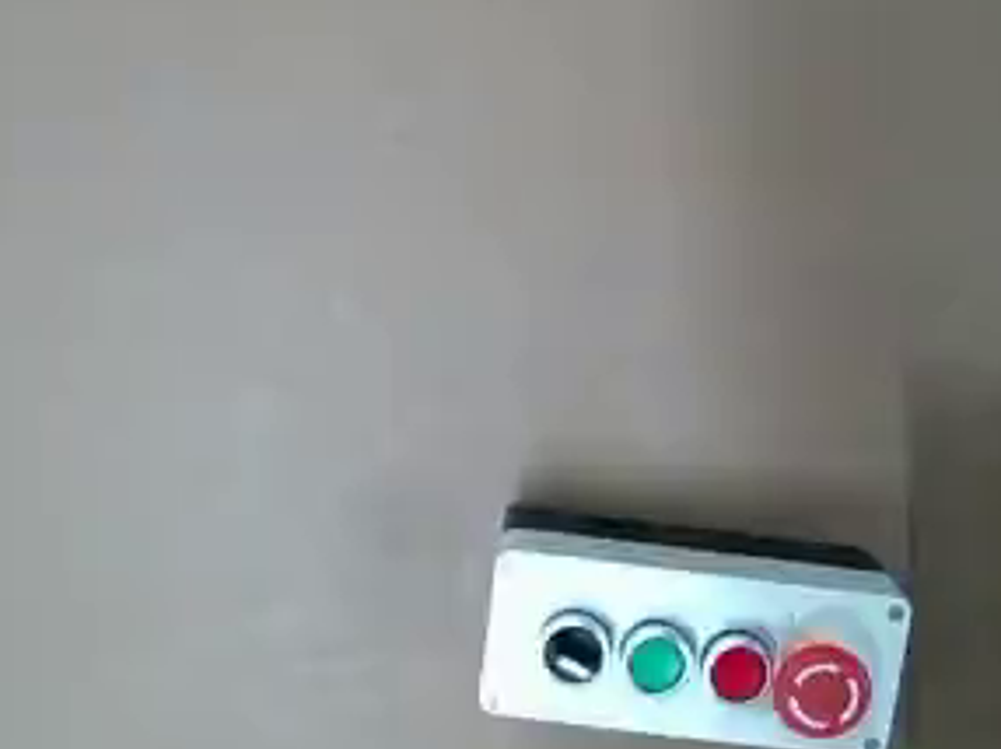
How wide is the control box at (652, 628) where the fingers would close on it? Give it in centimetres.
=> It measures about 8.5 cm.
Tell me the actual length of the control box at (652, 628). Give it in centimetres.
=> Estimated 16.8 cm.
